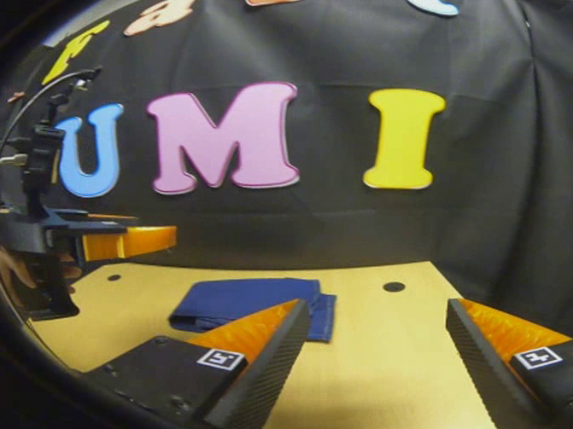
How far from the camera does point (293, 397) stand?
35.3 cm

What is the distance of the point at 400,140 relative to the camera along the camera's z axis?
564mm

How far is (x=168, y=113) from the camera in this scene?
607mm

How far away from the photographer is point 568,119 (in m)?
0.342

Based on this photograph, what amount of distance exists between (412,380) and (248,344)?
38.6 cm

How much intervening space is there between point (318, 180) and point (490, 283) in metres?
0.616

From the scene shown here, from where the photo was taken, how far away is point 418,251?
2.225 ft

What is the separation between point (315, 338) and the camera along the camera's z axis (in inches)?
18.66

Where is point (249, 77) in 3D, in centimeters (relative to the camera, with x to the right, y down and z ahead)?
(-11.0, -35.0, 56.0)

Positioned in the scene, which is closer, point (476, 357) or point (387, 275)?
point (476, 357)

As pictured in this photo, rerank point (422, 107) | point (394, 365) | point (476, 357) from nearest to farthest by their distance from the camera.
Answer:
1. point (476, 357)
2. point (394, 365)
3. point (422, 107)

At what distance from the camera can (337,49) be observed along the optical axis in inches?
20.17

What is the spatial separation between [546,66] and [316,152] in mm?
688

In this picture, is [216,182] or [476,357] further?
[216,182]

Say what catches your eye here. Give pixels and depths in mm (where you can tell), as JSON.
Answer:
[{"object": "table", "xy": [375, 384], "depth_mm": 346}, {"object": "jeans", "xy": [239, 301]}]

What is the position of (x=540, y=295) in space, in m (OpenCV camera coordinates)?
(0.632, 0.267, 0.451)

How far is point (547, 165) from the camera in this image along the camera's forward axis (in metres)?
0.421

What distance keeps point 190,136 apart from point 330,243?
47.2 centimetres
